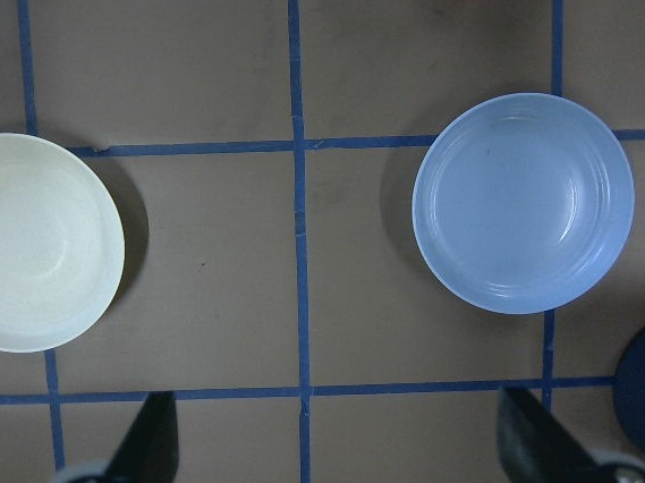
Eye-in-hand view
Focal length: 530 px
(1) side-to-side offset of the periwinkle blue plate at (x=522, y=203) from fingertips
(Unit: centimetres)
Solution: right by 20.0 centimetres
(2) What is the lateral distance, with direction, from the gripper tips to the white plate at (x=22, y=240)? (Unit: centimetres)
Solution: left by 27.0 centimetres
(3) How much more forward travel do the fingers need to be level with the periwinkle blue plate at (x=522, y=203)? (Unit: centimetres)
Solution: about 34.0 centimetres
(4) how far forward must the claw go to be level with the white plate at (x=22, y=240)
(Unit: centimetres)
Solution: about 33.7 centimetres
(5) Up-down offset from the TCP line to the periwinkle blue plate at (x=522, y=203), per the wrist camera? (Unit: centimetres)
Solution: up by 2.7 centimetres
